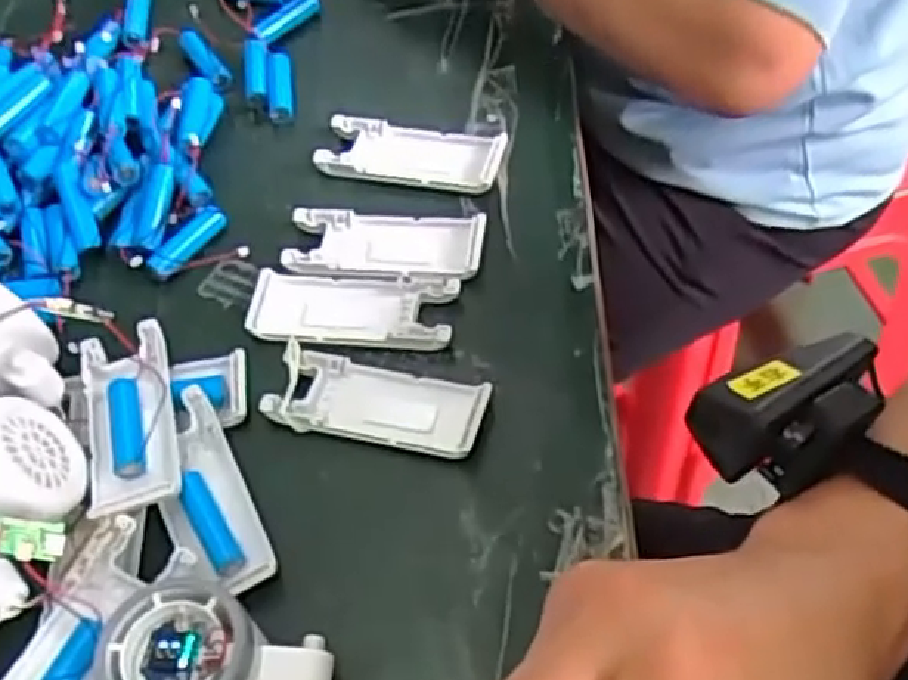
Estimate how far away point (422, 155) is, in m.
0.561
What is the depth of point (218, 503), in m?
0.436
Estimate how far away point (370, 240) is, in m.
0.525
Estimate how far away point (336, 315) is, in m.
0.501
